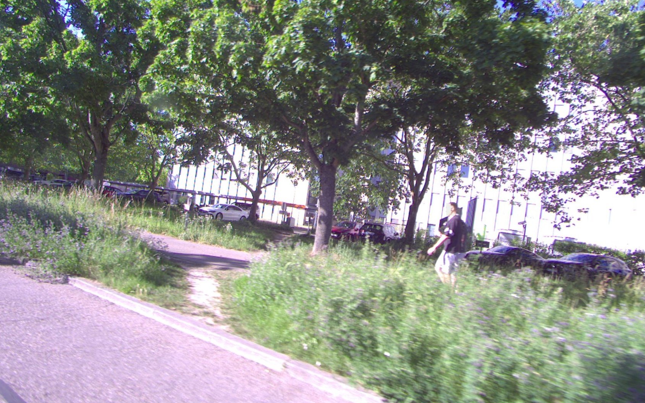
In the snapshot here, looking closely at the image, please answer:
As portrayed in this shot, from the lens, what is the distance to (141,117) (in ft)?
61.6

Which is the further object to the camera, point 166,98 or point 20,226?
point 166,98

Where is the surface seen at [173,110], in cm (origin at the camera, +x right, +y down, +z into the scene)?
(-387, -228, 999)

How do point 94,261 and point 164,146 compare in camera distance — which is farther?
point 164,146

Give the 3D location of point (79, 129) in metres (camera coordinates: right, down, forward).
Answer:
(-13.03, -3.70, 20.54)

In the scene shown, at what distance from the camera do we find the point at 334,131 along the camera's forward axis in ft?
31.4

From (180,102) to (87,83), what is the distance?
6.13m

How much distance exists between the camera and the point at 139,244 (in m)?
6.60

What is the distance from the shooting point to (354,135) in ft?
36.6

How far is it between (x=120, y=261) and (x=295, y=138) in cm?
773

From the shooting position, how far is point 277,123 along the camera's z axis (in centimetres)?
1175

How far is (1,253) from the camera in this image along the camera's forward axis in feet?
20.6

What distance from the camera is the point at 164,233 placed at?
507 inches

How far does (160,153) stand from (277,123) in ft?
83.0

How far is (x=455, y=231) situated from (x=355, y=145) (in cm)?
575

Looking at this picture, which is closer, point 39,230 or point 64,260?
point 64,260

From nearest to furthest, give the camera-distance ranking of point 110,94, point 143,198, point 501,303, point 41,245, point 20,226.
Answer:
point 501,303 → point 41,245 → point 20,226 → point 110,94 → point 143,198

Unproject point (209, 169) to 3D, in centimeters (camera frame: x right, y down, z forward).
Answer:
(-2024, -542, 6822)

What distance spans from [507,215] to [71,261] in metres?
54.8

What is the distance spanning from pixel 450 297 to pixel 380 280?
36.0 inches

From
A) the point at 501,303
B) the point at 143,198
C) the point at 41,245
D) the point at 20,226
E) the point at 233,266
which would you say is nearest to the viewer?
the point at 501,303

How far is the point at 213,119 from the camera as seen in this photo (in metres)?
10.8

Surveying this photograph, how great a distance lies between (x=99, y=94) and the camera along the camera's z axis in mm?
14671
